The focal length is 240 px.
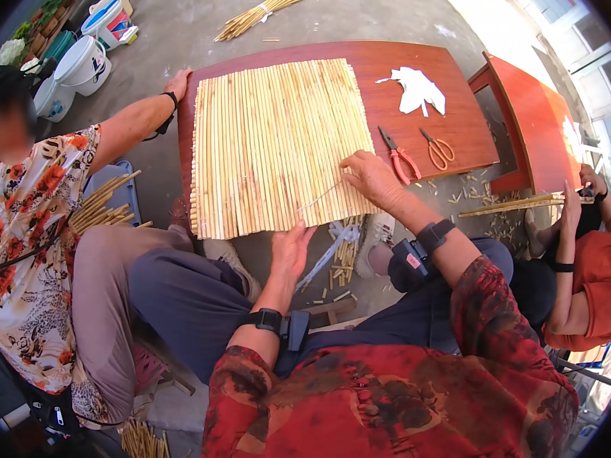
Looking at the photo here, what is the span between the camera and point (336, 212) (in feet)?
1.56

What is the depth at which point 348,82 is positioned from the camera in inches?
19.62

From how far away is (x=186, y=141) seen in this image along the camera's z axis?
0.47 m

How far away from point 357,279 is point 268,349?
42.8 cm

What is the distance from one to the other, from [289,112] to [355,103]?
0.526 ft

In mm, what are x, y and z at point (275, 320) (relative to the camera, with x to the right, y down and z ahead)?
(-46, 141, 342)

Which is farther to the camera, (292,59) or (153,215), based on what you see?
(153,215)

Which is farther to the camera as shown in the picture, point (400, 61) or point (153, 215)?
point (153, 215)

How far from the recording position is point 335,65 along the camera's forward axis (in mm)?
500

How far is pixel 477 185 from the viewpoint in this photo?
73.2cm

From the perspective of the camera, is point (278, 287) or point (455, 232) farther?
point (278, 287)

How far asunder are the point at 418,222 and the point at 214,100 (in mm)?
509

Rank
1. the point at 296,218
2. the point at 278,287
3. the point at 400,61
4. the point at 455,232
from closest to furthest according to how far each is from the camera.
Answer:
the point at 455,232
the point at 278,287
the point at 296,218
the point at 400,61

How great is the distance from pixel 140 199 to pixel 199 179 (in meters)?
0.45

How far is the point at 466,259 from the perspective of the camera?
10.69 inches

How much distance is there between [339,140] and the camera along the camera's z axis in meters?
0.49

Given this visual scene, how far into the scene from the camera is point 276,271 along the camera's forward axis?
15.93 inches

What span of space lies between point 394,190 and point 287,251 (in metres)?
0.21

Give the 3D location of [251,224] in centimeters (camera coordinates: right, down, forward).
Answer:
(-10.4, -0.9, 44.2)

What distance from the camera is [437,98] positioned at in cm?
51.0

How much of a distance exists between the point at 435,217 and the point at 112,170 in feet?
3.29

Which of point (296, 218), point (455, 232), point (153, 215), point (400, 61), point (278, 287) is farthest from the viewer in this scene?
point (153, 215)

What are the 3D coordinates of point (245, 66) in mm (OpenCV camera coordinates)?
(-152, -417, 485)
